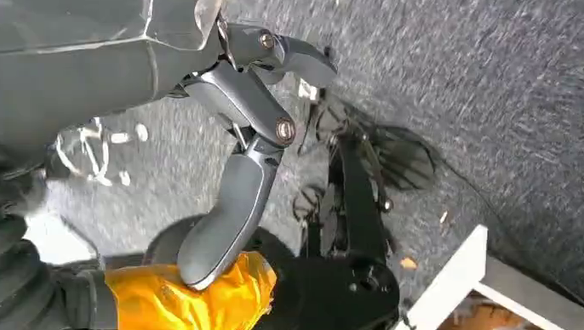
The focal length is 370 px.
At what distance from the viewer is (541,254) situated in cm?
62.0

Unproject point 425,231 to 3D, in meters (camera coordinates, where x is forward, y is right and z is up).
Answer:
(0.708, 0.255, -0.129)

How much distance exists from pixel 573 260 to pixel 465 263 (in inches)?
6.41

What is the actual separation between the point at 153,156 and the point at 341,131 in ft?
2.000

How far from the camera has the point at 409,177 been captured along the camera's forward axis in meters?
0.682

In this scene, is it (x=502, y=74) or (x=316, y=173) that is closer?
(x=502, y=74)

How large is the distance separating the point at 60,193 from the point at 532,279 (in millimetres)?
1508

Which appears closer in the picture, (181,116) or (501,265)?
(501,265)

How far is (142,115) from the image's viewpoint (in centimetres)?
98.6

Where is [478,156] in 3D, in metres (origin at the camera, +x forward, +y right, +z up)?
(0.619, 0.308, 0.015)

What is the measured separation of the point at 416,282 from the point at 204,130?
595 mm

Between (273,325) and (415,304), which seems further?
(415,304)

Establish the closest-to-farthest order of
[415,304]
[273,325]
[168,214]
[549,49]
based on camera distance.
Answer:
[273,325]
[549,49]
[415,304]
[168,214]

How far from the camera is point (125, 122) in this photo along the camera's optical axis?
1.028 m

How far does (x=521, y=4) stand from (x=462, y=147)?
0.729 feet

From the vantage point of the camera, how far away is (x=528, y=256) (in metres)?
0.630

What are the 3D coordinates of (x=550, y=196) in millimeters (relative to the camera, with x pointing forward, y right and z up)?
(586, 405, -49)

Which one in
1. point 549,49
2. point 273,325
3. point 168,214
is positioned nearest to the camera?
point 273,325

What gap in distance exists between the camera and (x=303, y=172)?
2.608 ft

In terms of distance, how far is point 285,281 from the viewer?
0.258 metres

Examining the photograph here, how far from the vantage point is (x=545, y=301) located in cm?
57.7

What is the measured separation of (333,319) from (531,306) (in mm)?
426

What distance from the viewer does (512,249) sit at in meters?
0.638
